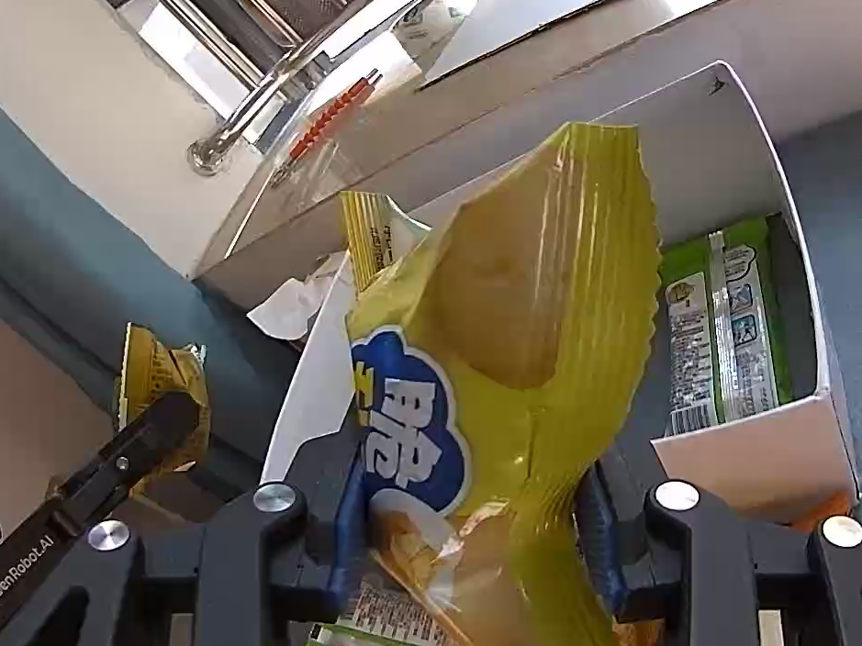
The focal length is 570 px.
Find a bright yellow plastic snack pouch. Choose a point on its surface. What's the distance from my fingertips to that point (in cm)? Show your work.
Where the fingertips would meet: pixel (473, 401), depth: about 12.9 cm
Bright yellow plastic snack pouch: pixel (503, 346), depth: about 8.0 cm
Ahead = object depth - fingertip depth = 8.0 - 12.9 = -4.9 cm
Right of the fingertips: about 0.4 cm
Down from the fingertips: about -2.2 cm
Straight-line distance = sqrt(ahead^2 + right^2 + down^2) = sqrt((-4.9)^2 + 0.4^2 + (-2.2)^2) = 5.4 cm
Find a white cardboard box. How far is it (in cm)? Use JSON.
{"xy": [711, 163], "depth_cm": 30.6}
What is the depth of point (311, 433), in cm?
32.5
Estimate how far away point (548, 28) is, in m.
0.47
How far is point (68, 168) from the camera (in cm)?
64.7
